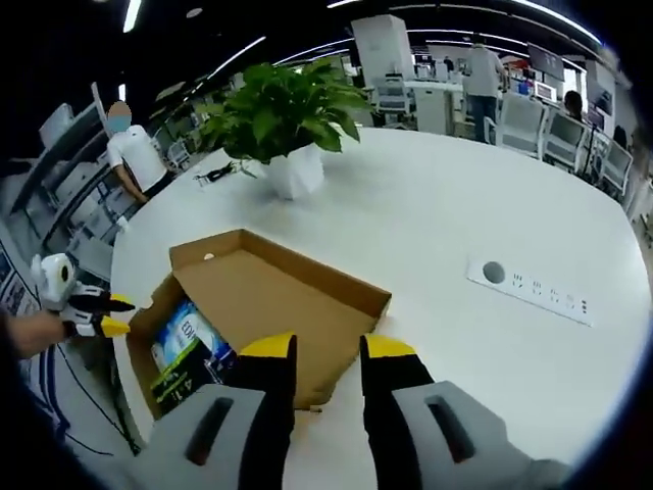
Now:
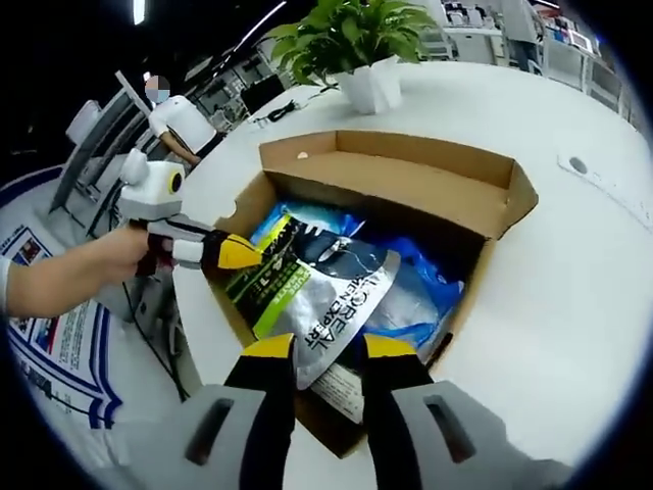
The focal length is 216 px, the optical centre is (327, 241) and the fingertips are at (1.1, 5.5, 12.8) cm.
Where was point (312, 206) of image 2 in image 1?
[203, 317]
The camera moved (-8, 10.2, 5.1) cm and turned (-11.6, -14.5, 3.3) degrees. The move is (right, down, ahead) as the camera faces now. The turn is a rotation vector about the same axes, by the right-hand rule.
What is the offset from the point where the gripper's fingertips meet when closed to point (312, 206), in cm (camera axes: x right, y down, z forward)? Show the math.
In image 1: (203, 317)
Lens distortion: too large to triangulate
Estimated depth ≈ 26.1 cm
Right of the camera = (x - centre x) * depth / focal length = (312 - 327) * 26.1 / 216 = -1.8 cm
Down from the camera = (y - centre y) * depth / focal length = (206 - 241) * 26.1 / 216 = -4.2 cm
From the fingertips = (right, down, depth) - fingertips = (-1.8, -4.2, 26.1) - (1.1, 5.5, 12.8) = (-2.9, -9.7, 13.3) cm
If I closed now, would that point be between the fingertips? no
